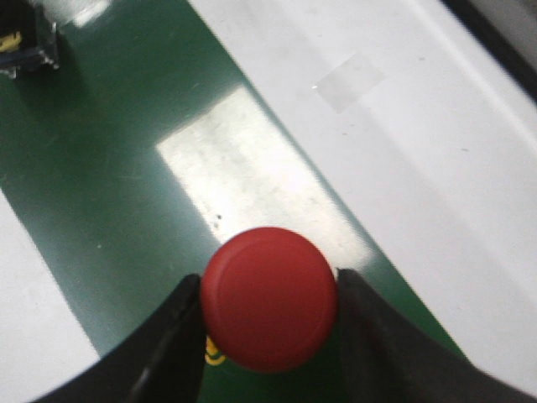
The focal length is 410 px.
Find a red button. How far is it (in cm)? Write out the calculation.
Pixel: (269, 294)
Opposite edges: (257, 229), (281, 370)
Size in pixels = √((281 − 257)² + (370 − 229)²) = 143 px
True size ≈ 3.6 cm
Distance from the camera = focal length × true size / size in pixels = 410 × 3.6 / 143 = 10.3 cm
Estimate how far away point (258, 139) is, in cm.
23.2
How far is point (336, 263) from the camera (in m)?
0.215
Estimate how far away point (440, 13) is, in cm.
32.4
